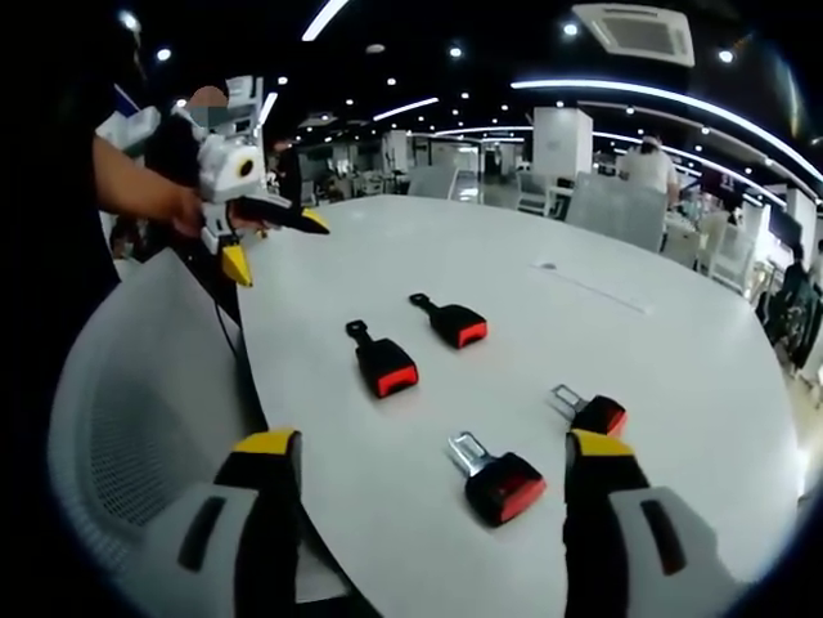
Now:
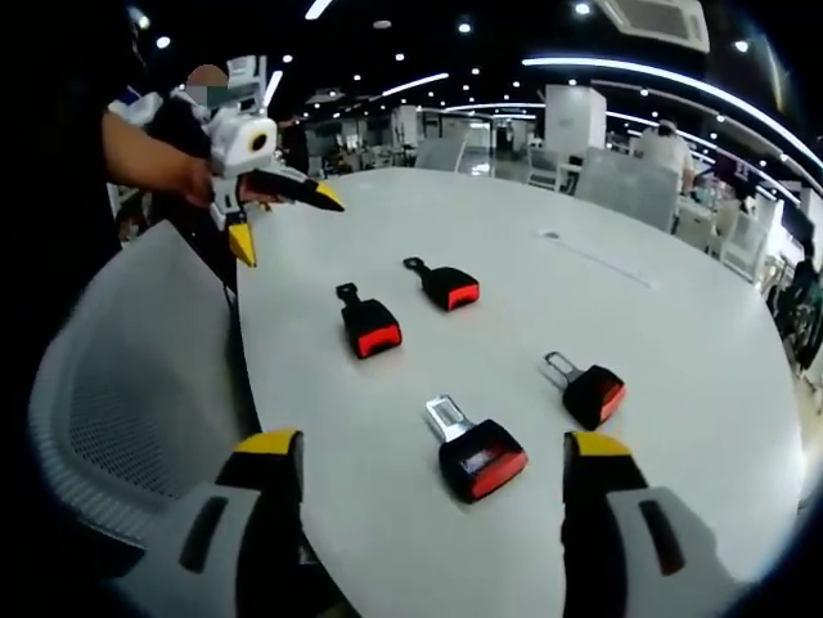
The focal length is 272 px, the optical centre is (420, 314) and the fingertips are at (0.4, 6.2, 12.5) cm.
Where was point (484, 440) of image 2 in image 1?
[506, 471]
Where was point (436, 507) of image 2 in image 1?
[461, 534]
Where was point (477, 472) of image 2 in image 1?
[502, 500]
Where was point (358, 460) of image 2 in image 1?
[387, 495]
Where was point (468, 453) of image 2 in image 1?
[493, 484]
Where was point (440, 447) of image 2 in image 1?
[466, 481]
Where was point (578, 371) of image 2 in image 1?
[583, 402]
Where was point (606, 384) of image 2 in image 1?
[609, 412]
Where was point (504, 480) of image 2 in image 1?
[526, 505]
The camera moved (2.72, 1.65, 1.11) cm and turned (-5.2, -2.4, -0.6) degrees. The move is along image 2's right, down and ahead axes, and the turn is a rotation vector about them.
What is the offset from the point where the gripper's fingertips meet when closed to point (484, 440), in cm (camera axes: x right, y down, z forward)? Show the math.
Same point in image 1: (506, 471)
Lens distortion: too large to triangulate
Depth ≈ 16.7 cm
Right of the camera ≈ 4.3 cm
Down from the camera ≈ 8.6 cm
From the fingertips = (right, down, depth) - fingertips = (4.3, 8.6, 16.7) - (0.4, 6.2, 12.5) = (3.9, 2.4, 4.2) cm
Would the fingertips close on that exact spot? no
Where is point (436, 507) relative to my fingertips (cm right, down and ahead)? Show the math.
Same point in image 1: (461, 534)
Lens distortion: too large to triangulate
Depth ≈ 15.1 cm
Right of the camera ≈ 1.1 cm
Down from the camera ≈ 13.1 cm
From the fingertips = (right, down, depth) - fingertips = (1.1, 13.1, 15.1) - (0.4, 6.2, 12.5) = (0.7, 6.9, 2.6) cm
Would the fingertips close on that exact spot? no
